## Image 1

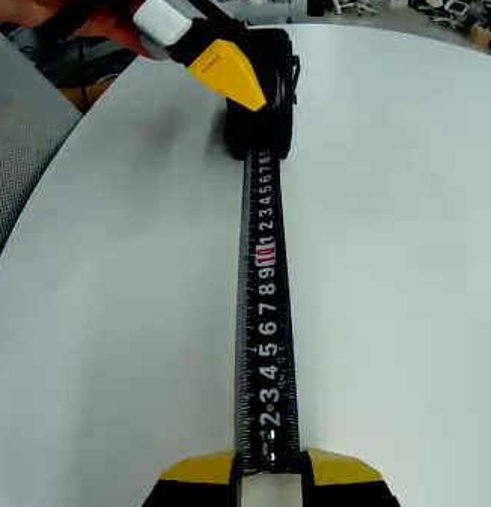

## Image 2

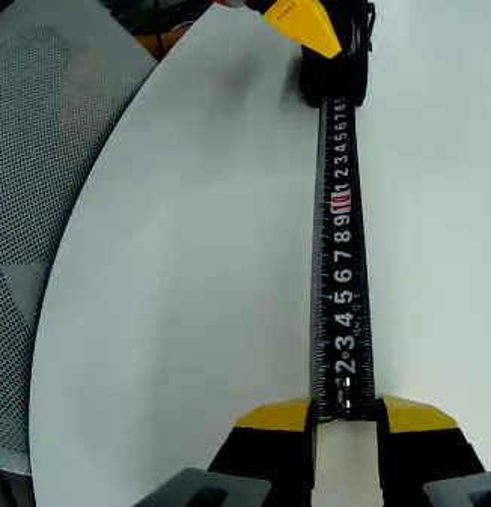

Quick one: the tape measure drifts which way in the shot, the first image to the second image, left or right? Right
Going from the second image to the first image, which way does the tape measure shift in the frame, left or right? Left
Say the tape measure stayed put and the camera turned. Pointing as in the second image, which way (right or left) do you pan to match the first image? Right
